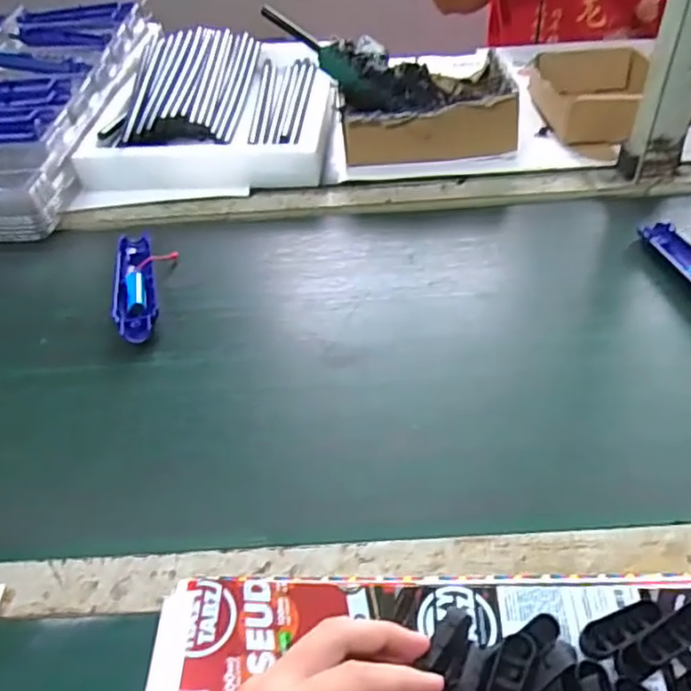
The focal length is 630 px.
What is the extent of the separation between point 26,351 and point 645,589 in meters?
0.516

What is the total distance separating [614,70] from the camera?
86.5 cm

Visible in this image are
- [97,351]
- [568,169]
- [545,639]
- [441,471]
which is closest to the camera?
[545,639]

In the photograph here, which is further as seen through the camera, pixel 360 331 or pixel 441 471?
pixel 360 331

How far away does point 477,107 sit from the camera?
0.716 metres

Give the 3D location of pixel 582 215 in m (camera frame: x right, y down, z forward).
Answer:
(0.256, -0.141, 0.677)

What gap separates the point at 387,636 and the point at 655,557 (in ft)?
0.608

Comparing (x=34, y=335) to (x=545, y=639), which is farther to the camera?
(x=34, y=335)

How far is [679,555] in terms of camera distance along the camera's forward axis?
385mm

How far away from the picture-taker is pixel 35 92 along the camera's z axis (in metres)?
0.837

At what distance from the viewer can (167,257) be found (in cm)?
65.1

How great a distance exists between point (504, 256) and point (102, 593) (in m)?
0.460

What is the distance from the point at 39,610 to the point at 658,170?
0.708 meters

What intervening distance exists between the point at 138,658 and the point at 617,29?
1181 mm

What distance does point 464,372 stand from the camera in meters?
0.509

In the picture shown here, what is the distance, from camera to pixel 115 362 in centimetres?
54.1

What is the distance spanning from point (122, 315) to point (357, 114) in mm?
357

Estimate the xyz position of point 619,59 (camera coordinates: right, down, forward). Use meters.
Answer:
(0.377, -0.394, 0.859)

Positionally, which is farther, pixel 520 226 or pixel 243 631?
pixel 520 226

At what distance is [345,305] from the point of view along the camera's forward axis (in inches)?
23.22

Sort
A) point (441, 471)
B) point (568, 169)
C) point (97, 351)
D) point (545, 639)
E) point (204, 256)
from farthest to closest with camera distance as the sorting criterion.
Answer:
point (568, 169) → point (204, 256) → point (97, 351) → point (441, 471) → point (545, 639)

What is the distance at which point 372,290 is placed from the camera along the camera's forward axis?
1.982 ft

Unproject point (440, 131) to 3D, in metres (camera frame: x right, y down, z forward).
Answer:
(0.110, -0.249, 0.726)
